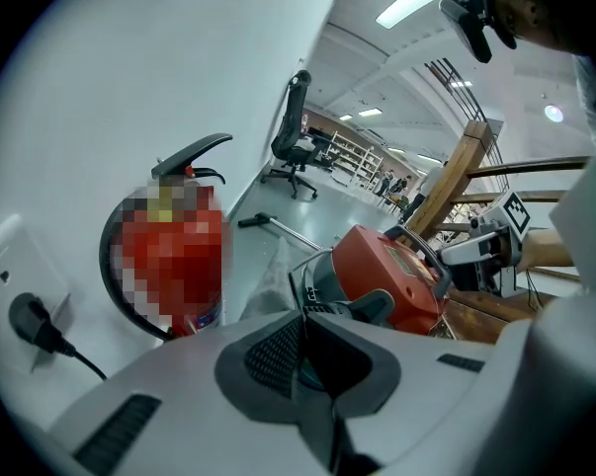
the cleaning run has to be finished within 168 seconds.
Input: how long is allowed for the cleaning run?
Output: the cleaning run has to be done within 168 seconds.
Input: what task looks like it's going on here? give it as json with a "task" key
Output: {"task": "handling a red machine on the floor with robot grippers"}
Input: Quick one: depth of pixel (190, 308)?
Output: The distance from the camera to pixel (190, 308) is 15.9cm.
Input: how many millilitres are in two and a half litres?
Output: there are 2500 millilitres in two and a half litres.
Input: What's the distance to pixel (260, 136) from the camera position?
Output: The picture puts pixel (260, 136) at a depth of 88.5cm.
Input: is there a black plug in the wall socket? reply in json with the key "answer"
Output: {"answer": "yes"}
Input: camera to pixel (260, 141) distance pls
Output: Pixel (260, 141) appears at a camera distance of 95.3cm.
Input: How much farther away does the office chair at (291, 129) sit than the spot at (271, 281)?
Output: How much farther the office chair at (291, 129) is than the spot at (271, 281) from the camera: 102.3cm.
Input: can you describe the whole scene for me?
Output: it's a wide fisheye view of a bright indoor workspace with white walls, a pale floor and ceiling lights. a red fire extinguisher, partly pixelated, is by the wall on the left, and a red machine with a dark handle is in the middle near a gripper. further back there's a black office chair, some shelves and a few people, with wooden beams or steps on the right.
